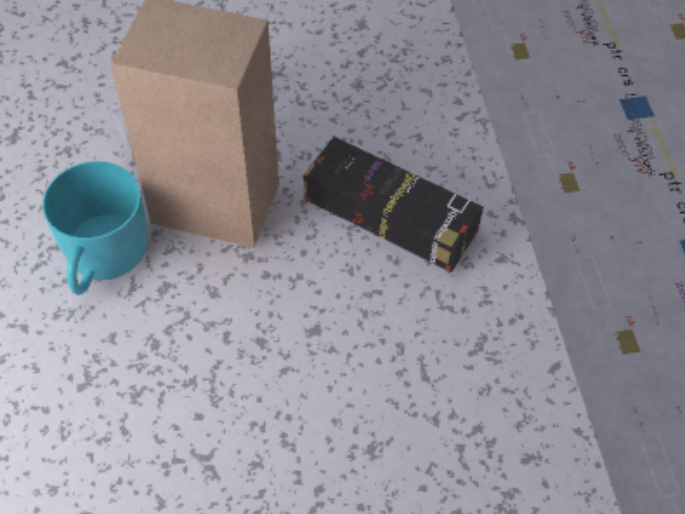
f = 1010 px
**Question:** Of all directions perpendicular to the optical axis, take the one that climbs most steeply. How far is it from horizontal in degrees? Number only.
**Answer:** 33

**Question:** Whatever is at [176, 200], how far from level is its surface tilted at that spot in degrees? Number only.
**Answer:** 90

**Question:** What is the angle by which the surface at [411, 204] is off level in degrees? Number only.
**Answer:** 0

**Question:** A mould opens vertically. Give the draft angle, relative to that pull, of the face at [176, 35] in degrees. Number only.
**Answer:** 90

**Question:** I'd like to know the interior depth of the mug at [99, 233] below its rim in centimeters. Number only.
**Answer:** 8.0

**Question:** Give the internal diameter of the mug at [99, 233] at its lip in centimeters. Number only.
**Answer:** 9.2

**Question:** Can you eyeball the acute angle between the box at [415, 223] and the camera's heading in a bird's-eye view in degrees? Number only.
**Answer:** 60

